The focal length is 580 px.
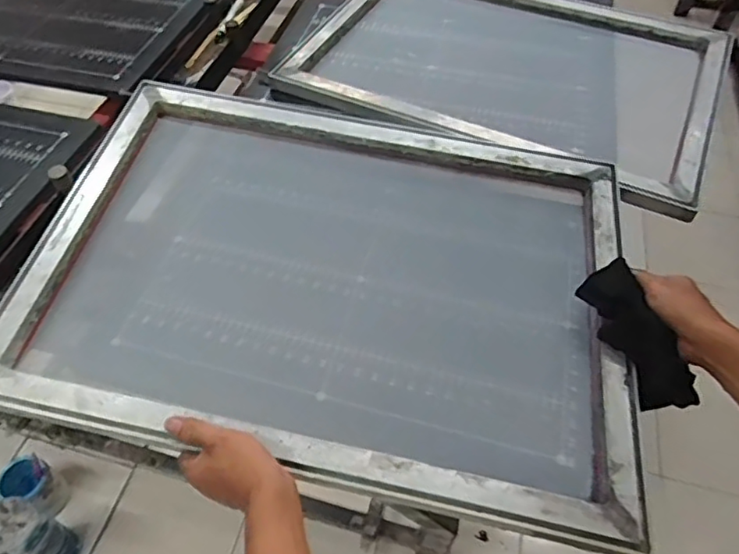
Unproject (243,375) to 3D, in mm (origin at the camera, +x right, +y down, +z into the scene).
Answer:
(-139, 107, 648)

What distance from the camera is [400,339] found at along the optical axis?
2.208 feet

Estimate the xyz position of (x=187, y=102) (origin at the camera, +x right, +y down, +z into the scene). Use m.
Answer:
(-0.253, -0.243, 0.778)

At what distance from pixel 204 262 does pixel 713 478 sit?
1.21 meters

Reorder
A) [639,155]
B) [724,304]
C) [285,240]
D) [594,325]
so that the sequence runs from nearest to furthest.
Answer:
[594,325]
[285,240]
[639,155]
[724,304]

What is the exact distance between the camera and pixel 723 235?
5.469 ft

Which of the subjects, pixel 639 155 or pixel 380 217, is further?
pixel 639 155

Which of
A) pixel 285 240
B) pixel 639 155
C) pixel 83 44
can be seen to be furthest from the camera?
pixel 639 155

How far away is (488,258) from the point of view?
741mm

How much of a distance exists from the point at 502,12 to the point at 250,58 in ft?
1.55

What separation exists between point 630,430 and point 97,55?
1.01 m

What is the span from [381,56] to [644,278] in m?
0.62

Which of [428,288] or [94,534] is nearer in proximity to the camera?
[428,288]

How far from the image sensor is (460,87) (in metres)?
0.92

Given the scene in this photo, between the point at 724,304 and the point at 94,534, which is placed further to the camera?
the point at 724,304

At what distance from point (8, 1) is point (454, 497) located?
127.8 centimetres

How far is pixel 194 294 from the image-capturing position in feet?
2.29

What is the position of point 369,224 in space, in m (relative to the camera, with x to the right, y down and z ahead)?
(-0.001, -0.071, 0.759)

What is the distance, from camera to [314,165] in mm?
782

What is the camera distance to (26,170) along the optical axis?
825 mm

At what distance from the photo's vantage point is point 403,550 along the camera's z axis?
4.156 ft

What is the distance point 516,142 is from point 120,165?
543mm

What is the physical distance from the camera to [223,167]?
796mm
